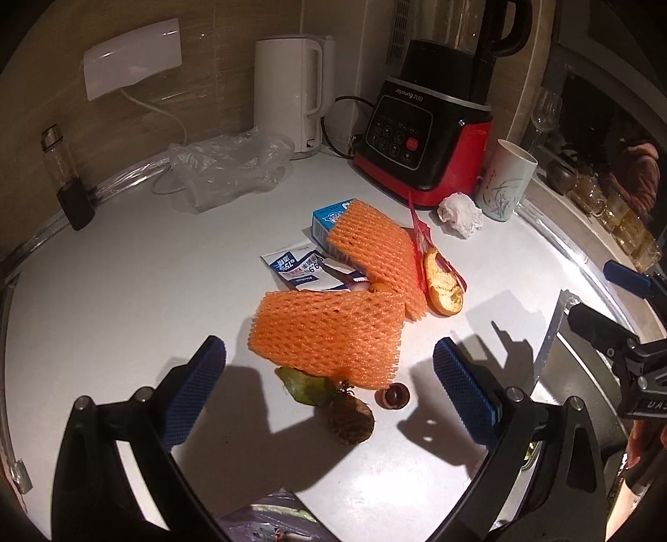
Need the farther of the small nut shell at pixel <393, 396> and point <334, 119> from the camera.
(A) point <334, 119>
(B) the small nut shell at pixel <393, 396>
A

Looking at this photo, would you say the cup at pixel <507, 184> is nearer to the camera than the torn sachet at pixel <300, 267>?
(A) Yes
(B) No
B

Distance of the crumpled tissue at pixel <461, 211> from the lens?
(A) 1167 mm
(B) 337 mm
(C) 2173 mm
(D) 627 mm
B

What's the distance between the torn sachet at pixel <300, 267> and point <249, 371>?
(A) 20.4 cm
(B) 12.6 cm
B

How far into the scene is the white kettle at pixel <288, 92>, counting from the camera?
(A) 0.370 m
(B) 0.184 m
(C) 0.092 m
A

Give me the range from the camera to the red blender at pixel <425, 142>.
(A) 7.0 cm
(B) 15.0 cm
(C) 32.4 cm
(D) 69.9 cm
C

